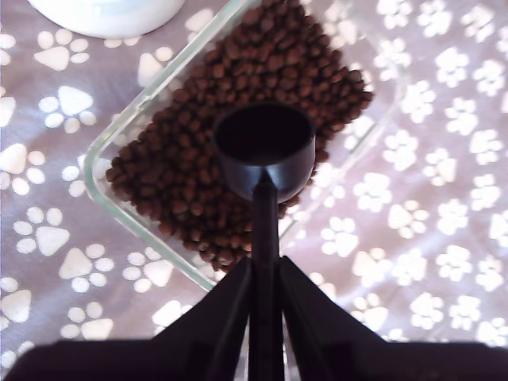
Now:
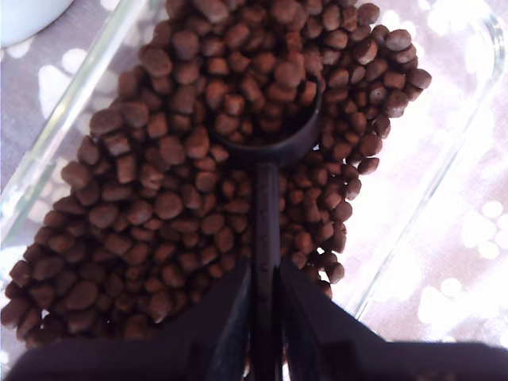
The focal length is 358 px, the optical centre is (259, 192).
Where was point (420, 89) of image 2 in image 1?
[368, 102]
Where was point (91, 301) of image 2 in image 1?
[155, 181]
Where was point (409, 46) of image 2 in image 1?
[363, 79]
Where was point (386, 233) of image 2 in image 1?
[341, 207]
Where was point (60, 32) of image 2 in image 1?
[159, 37]
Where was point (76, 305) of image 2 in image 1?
[147, 180]
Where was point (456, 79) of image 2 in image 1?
[397, 114]
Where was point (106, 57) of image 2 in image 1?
[202, 42]
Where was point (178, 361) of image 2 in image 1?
on the gripper
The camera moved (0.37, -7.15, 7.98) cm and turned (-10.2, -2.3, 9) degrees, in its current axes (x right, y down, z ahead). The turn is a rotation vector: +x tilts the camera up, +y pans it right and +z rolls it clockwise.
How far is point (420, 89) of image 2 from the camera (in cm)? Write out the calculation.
In image 1: (368, 102)
Lens distortion: small
Corrected for the turn = (368, 102) rotated by (10.2, 2.3, -9) degrees = (370, 10)
Parallax in y = 10 - 89 = -79 px
Pixels from centre = 10 - 192 = -182 px
Depth = (focal length * move down - pixels from centre * move ahead) / parallax = (358 * (-7.15) - (-182) * 7.98) / (-79) = (-2559.7 - (-1452.36)) / (-79) = -1107.34 / (-79) = 14.0 cm
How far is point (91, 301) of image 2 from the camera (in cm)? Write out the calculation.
In image 1: (155, 181)
Lens distortion: small
Corrected for the turn = (155, 181) rotated by (10.2, 2.3, -9) degrees = (163, 133)
Parallax in y = 133 - 301 = -168 px
Pixels from centre = 133 - 192 = -59 px
Depth = (focal length * move down - pixels from centre * move ahead) / parallax = (358 * (-7.15) - (-59) * 7.98) / (-168) = (-2559.7 - (-470.82)) / (-168) = -2088.88 / (-168) = 12.4 cm
